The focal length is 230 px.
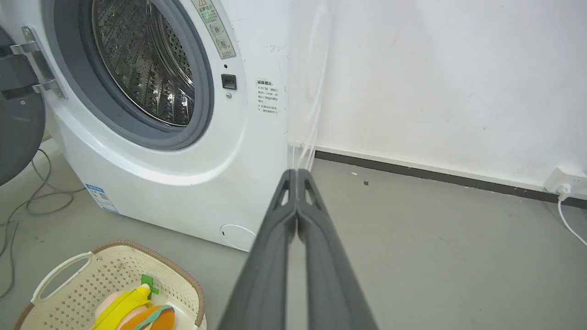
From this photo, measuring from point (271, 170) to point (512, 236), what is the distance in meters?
0.842

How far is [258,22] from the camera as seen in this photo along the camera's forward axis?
267 millimetres

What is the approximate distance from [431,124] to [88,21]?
0.970 meters

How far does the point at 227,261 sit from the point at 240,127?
41.5 centimetres

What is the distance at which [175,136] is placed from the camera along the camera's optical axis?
1.467ft

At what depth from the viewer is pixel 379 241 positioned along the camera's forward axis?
683mm

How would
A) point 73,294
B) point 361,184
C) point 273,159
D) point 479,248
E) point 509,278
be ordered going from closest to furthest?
point 273,159, point 73,294, point 509,278, point 479,248, point 361,184

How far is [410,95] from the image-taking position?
29.23 inches

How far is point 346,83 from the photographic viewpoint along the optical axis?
30.46 inches

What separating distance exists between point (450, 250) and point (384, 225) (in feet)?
0.650

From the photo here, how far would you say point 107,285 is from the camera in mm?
497

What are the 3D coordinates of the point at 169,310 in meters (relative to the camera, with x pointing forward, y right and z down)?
(0.456, -0.254, 0.306)

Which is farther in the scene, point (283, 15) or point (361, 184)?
point (361, 184)

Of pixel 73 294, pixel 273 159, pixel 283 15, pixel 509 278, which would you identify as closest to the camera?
pixel 283 15

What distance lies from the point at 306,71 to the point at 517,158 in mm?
868

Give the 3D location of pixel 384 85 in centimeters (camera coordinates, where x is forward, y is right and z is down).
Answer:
(74.4, 30.9, -26.0)

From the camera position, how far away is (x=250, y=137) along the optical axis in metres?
0.371

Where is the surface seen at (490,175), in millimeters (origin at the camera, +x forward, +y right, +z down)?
(828, 750, 46)

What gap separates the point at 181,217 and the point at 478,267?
0.835 m

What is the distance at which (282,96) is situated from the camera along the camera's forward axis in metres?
0.313

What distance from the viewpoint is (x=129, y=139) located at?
0.488m

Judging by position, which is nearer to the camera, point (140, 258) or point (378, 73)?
point (140, 258)

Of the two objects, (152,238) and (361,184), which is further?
(361,184)
